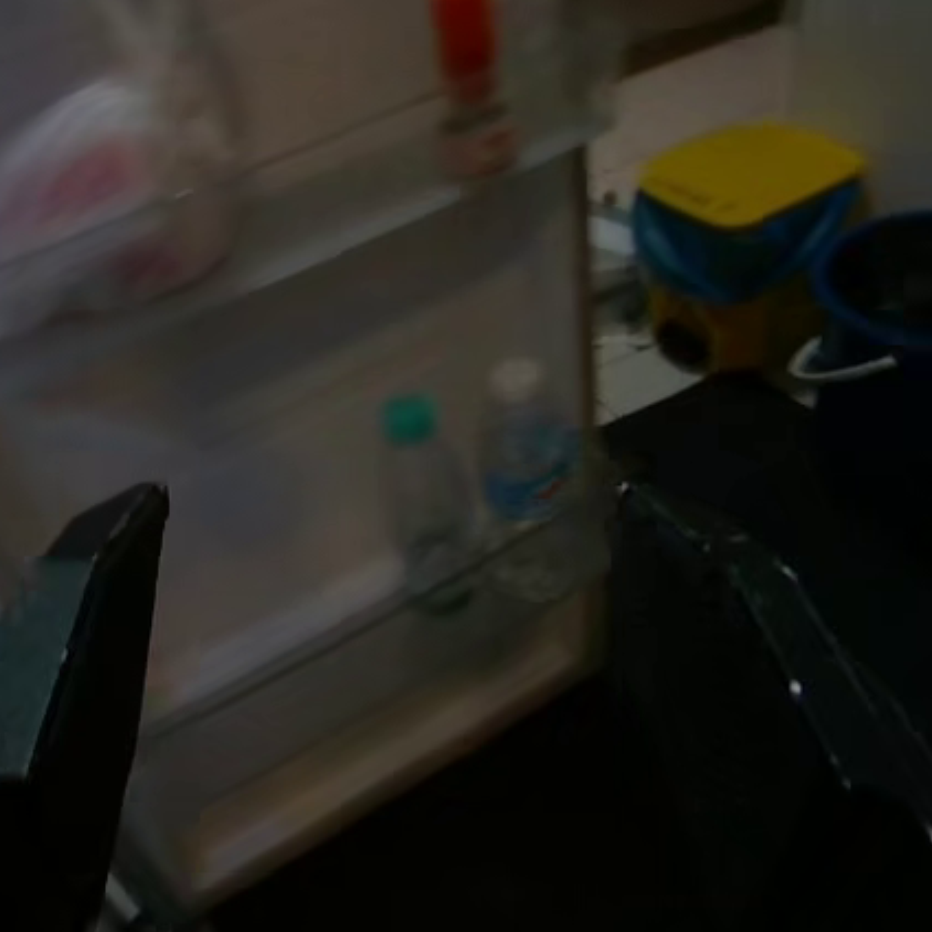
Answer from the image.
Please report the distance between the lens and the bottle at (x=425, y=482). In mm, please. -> 447 millimeters.
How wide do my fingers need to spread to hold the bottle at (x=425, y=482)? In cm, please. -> I'd say 4.3 centimeters.
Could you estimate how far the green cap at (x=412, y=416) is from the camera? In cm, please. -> About 41.7 centimeters.
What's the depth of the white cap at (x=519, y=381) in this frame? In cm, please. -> Close to 44.8 centimeters.
